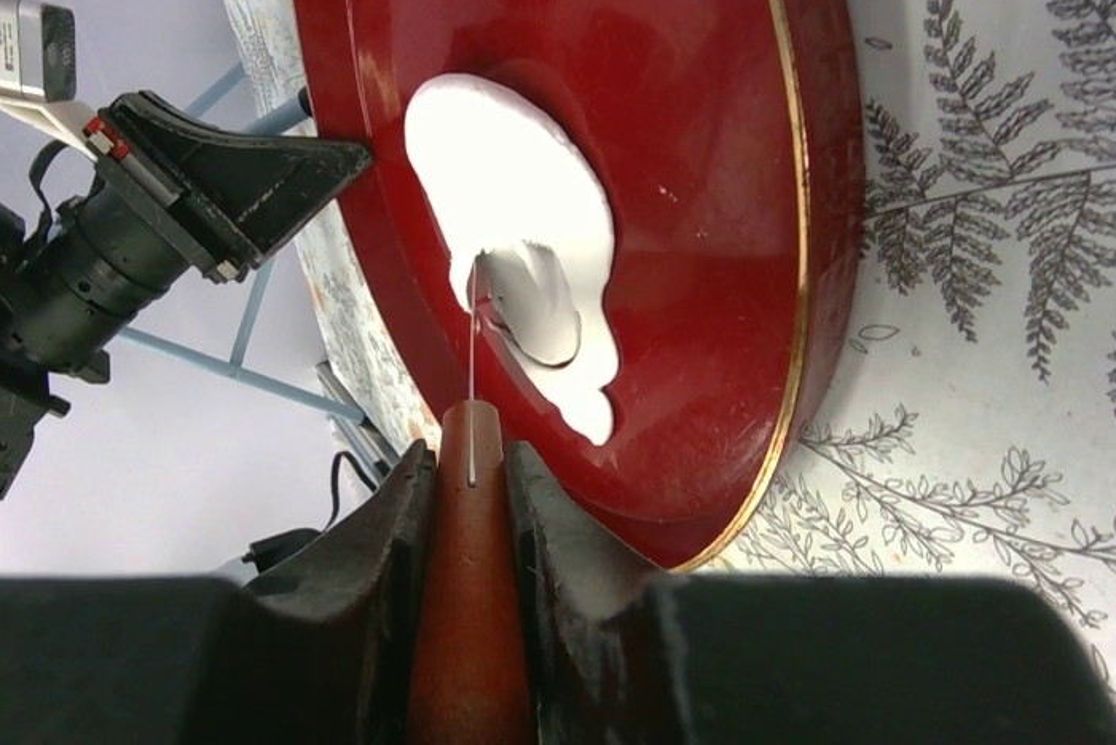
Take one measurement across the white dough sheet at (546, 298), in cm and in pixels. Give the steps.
Physical span ≈ 13.7 cm
Edges: (475, 77), (593, 443)
Apparent span = sqrt((593 - 475)^2 + (443 - 77)^2) = 385 px
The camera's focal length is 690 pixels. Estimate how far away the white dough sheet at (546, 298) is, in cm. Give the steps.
Distance = focal length * physical span / apparent span = 690 * 13.7 / 385 = 24.6 cm
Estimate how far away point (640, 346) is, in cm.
21.6
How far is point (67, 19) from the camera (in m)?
0.318
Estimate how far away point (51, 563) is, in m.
0.781
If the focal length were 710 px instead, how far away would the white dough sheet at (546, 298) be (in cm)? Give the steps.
Distance = focal length * physical span / apparent span = 710 * 13.7 / 385 = 25.3 cm
